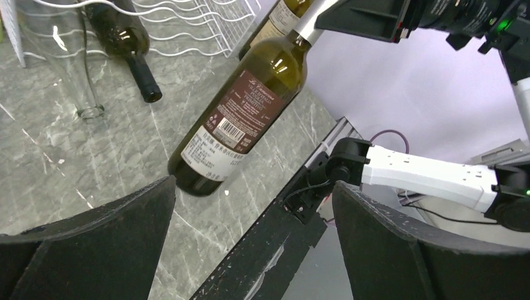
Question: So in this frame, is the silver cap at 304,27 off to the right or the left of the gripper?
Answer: Right

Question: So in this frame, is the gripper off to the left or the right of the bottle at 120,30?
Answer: Right

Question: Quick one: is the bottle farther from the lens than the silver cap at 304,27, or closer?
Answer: Farther

